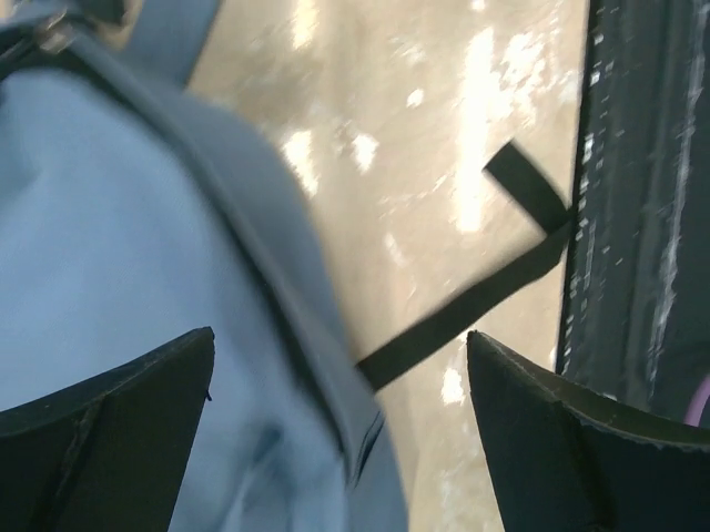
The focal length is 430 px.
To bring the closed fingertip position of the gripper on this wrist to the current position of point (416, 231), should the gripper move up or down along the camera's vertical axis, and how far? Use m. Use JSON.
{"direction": "up", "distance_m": 0.051}

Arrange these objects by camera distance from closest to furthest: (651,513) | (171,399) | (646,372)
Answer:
(651,513)
(171,399)
(646,372)

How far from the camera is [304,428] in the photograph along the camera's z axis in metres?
0.20

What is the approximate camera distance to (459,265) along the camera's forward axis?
30.1cm

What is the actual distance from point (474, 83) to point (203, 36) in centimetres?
18.1

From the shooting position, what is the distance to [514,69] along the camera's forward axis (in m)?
0.28

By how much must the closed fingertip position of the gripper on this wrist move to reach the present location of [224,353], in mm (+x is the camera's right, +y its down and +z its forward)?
(-58, 16, 61)

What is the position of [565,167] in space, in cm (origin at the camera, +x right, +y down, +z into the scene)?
(13.7, -6.9, 29.0)

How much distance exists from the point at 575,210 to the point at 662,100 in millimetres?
88

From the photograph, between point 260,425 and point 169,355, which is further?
point 260,425

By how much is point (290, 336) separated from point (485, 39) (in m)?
0.23

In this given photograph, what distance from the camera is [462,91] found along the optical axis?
28.5 cm

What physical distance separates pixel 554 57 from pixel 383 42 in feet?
0.37

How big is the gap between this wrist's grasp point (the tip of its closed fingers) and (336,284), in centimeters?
15.7

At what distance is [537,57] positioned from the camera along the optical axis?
11.06 inches

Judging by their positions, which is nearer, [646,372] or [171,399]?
[171,399]

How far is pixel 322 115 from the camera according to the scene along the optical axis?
0.946 ft

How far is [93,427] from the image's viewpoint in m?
0.08

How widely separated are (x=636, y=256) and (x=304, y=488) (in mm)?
259

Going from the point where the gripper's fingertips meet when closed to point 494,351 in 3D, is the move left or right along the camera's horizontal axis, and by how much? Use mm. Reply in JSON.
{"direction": "right", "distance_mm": 45}

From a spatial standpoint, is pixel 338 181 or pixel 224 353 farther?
pixel 338 181

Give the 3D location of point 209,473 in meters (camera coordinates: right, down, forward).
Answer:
(-0.080, 0.106, 0.223)

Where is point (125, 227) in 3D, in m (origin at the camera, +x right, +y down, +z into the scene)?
(-0.113, -0.020, 0.205)

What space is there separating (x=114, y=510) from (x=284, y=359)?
0.386 ft

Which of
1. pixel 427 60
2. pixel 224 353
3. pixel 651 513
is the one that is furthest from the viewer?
pixel 427 60

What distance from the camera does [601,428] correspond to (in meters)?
0.07

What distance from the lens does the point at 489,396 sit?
0.12 meters
